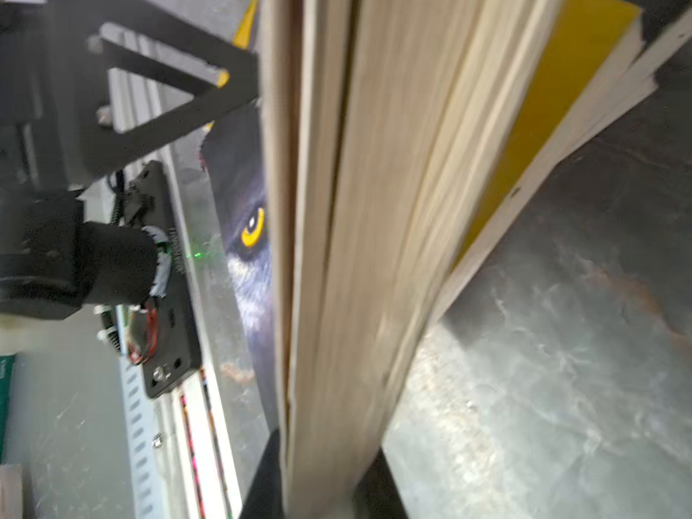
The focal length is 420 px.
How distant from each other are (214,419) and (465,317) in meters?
0.205

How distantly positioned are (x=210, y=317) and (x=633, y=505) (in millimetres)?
266

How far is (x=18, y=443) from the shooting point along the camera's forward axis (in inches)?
20.58

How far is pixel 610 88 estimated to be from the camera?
14.6 cm

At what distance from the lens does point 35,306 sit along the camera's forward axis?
0.899 ft

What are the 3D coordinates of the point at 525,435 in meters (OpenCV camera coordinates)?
(0.074, 0.068, 0.190)

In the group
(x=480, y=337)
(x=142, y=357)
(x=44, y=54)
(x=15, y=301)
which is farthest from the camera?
(x=142, y=357)

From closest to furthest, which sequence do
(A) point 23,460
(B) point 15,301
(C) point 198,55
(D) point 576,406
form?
(C) point 198,55 < (D) point 576,406 < (B) point 15,301 < (A) point 23,460

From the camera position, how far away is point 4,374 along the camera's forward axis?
554 mm

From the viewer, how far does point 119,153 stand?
0.142m

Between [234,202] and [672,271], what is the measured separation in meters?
0.188

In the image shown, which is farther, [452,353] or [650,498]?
[452,353]

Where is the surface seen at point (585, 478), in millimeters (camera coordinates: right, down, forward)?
(90, 77, 176)

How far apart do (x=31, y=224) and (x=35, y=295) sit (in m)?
0.045

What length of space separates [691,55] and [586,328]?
0.107m

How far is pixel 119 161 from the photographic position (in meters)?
0.142

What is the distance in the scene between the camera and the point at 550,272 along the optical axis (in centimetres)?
18.8

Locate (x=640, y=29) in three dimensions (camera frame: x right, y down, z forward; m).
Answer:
(0.093, -0.069, 0.134)

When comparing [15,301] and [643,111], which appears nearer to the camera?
[643,111]

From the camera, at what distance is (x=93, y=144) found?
13.6cm

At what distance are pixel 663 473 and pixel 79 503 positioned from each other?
0.473m

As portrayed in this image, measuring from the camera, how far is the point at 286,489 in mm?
71

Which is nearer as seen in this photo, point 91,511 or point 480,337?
point 480,337
